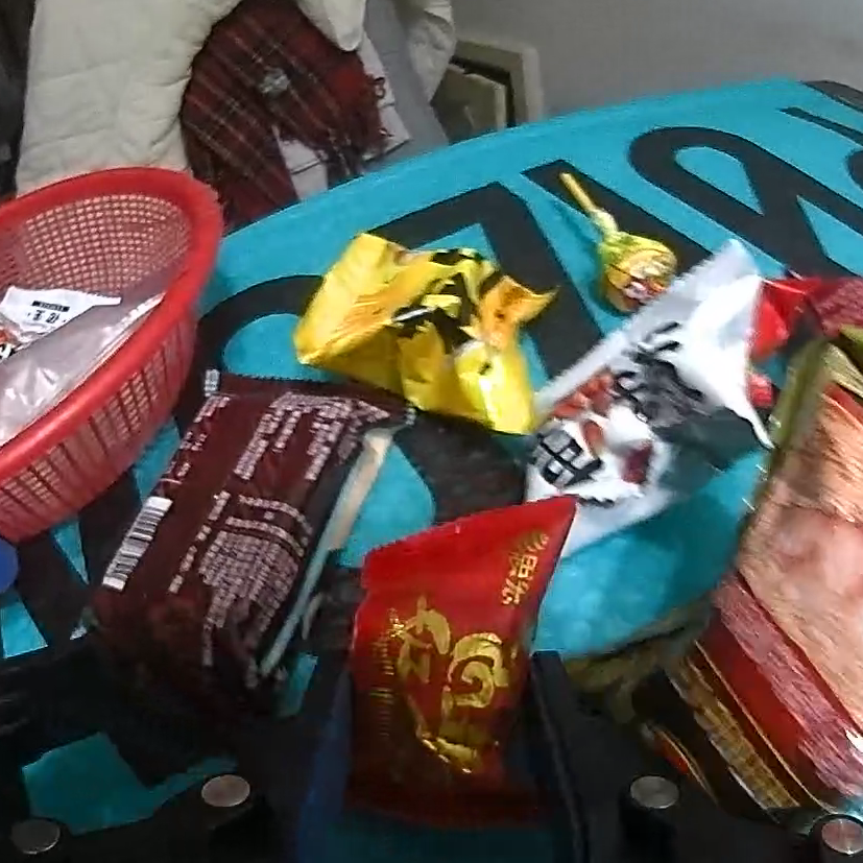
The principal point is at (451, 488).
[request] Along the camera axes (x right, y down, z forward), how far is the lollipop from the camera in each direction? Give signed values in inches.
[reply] (2.3, -2.8, 7.4)
